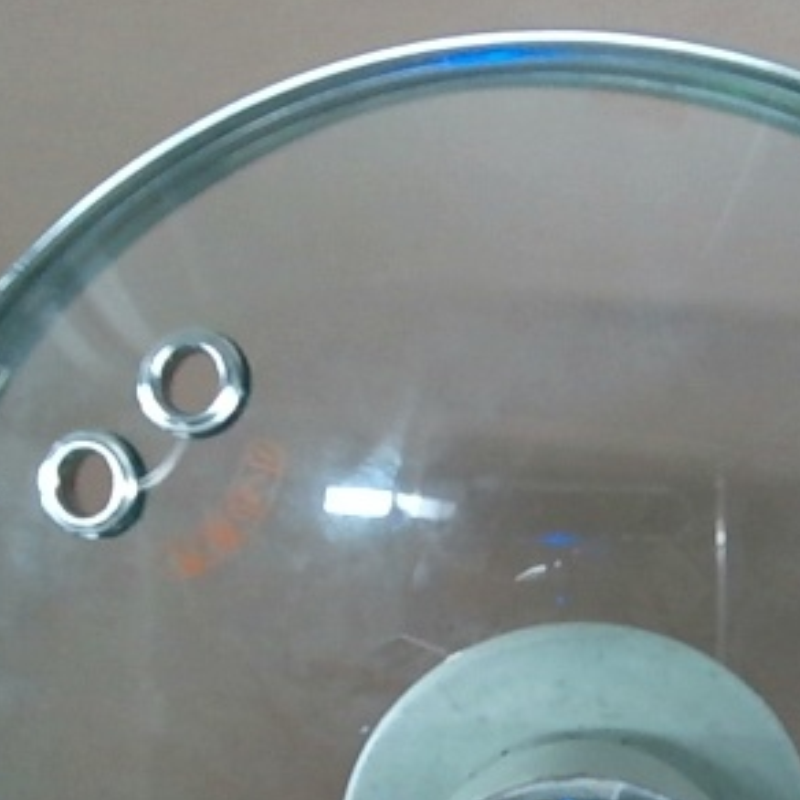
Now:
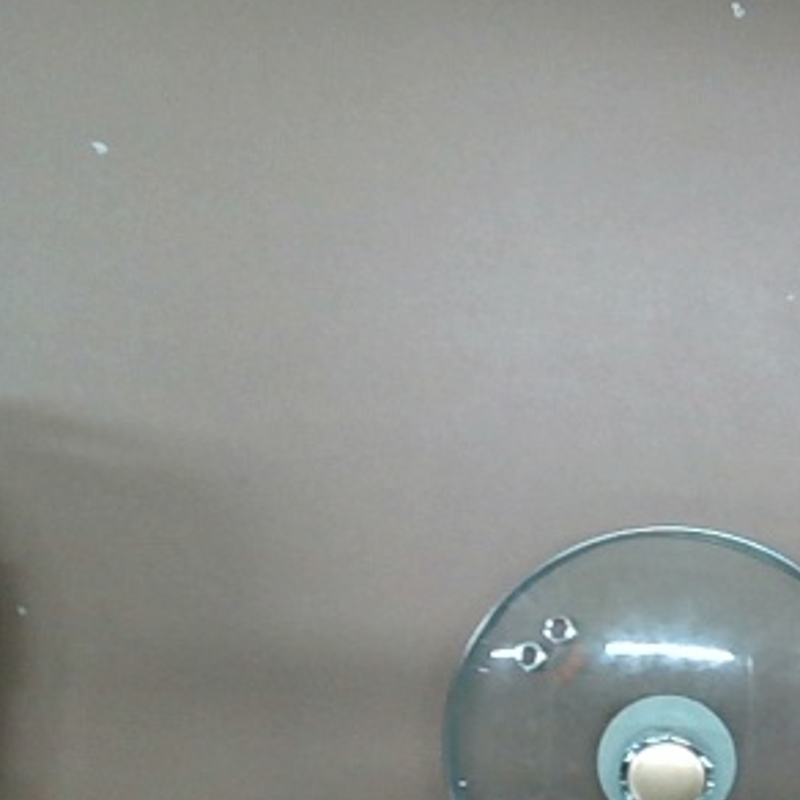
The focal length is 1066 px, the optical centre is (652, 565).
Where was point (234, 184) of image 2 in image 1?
out of view
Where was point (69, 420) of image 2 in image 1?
out of view
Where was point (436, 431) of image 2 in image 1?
[35, 64]
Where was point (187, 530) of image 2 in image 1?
out of view
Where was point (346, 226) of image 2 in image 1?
out of view
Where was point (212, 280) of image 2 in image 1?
out of view
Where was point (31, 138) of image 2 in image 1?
out of view
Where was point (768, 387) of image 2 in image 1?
out of view
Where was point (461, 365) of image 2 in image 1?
out of view
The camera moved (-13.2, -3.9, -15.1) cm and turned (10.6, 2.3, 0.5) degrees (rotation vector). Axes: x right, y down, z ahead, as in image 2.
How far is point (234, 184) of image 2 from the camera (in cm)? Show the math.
Match in image 1: out of view, so can't triangulate
Depth ≈ 54.4 cm
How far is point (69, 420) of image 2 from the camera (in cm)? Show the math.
Match in image 1: out of view, so can't triangulate
Depth ≈ 55.4 cm
